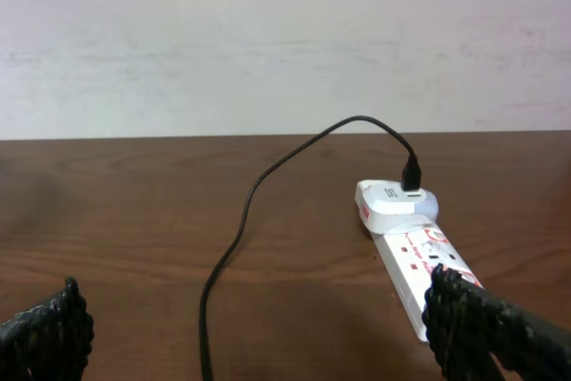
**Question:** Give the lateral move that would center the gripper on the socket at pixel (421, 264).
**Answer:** 15.0cm to the right.

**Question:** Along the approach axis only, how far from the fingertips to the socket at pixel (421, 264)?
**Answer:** 17.4cm.

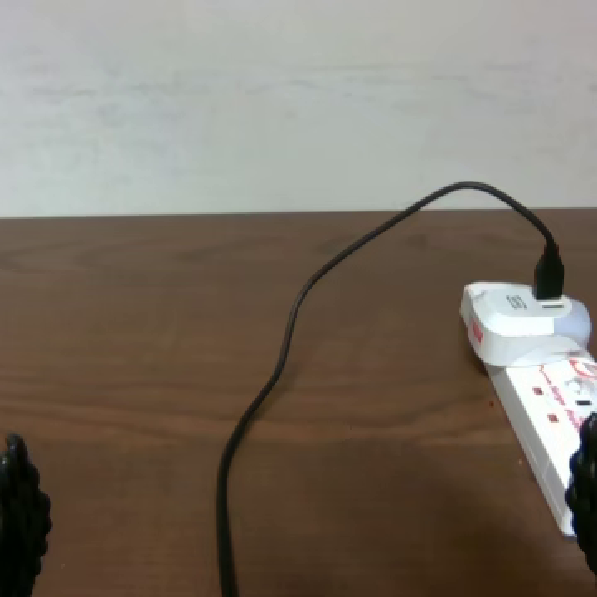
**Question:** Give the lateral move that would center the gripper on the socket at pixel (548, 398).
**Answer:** 14.6cm to the right.

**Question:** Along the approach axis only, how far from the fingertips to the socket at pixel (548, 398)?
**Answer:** 18.7cm.

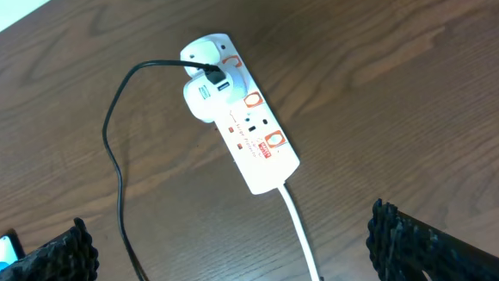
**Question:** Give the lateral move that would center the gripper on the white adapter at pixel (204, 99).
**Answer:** 2.1cm to the left.

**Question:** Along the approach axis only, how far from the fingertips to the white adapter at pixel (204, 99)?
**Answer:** 22.7cm.

